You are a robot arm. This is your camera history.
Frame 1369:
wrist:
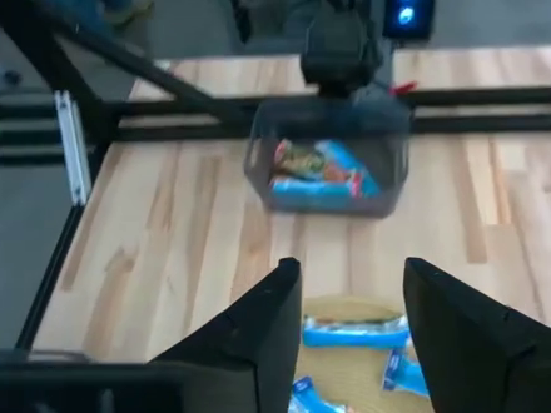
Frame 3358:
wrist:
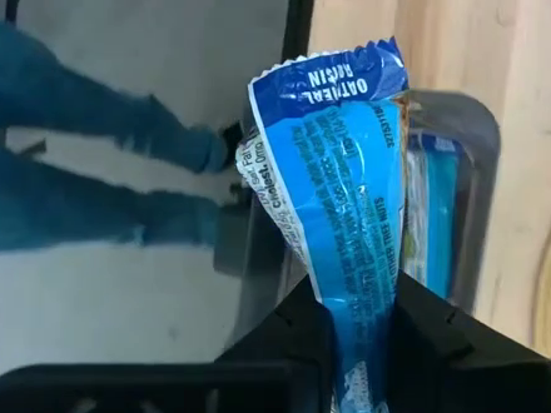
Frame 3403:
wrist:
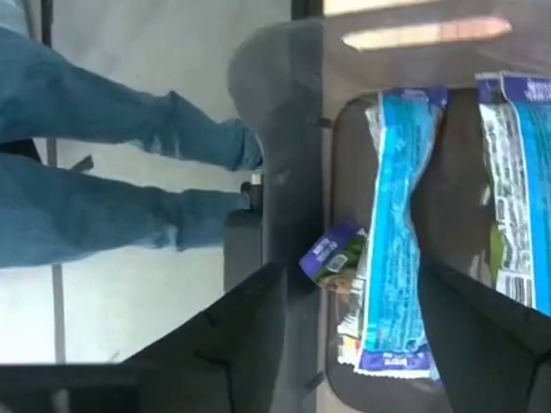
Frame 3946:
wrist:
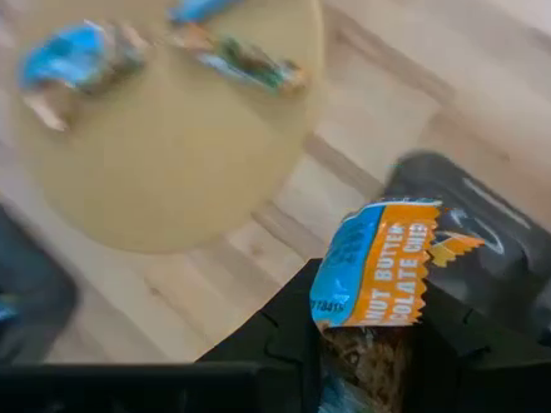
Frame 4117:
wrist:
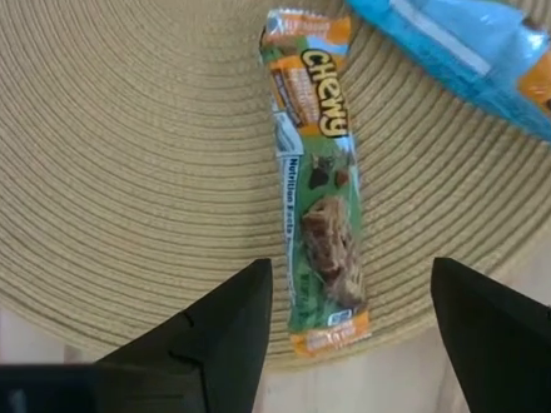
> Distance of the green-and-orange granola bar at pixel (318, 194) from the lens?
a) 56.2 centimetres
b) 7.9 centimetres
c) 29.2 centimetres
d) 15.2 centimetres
d
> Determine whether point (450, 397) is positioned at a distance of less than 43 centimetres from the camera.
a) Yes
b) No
a
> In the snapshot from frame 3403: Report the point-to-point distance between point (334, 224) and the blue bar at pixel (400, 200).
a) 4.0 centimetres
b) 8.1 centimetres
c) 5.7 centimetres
c
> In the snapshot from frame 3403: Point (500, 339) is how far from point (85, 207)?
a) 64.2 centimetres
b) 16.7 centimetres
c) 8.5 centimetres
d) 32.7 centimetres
a
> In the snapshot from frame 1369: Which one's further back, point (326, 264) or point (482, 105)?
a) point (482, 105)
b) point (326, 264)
a
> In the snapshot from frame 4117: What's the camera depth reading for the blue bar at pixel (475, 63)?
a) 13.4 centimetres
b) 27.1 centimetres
a
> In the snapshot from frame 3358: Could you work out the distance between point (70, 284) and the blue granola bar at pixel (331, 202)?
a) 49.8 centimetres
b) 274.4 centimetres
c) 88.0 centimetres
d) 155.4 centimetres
d
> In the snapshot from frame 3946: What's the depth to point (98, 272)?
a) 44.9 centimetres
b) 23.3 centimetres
a
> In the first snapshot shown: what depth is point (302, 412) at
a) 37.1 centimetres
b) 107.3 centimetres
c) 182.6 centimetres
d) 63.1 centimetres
a
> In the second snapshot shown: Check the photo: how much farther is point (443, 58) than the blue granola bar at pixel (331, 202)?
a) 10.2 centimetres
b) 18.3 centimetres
b
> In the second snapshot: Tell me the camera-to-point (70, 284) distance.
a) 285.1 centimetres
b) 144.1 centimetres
b
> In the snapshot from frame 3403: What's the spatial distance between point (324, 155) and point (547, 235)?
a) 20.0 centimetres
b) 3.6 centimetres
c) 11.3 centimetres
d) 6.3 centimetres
c
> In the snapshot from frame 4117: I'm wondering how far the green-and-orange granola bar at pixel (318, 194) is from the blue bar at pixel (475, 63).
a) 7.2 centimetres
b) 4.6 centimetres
a
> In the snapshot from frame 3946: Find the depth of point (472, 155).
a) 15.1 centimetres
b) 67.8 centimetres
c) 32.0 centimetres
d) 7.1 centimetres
c
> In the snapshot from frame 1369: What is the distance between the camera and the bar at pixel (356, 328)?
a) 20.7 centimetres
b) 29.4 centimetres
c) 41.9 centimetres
c
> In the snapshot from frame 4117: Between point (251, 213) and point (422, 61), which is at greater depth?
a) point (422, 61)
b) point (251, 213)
b
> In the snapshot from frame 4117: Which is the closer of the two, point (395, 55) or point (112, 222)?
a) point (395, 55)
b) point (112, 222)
a
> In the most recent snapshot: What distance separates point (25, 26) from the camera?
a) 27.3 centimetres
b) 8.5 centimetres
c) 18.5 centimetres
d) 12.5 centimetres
c
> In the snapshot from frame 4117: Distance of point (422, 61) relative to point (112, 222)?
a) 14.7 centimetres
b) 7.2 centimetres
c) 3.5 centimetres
a
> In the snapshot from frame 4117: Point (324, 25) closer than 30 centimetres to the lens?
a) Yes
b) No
a
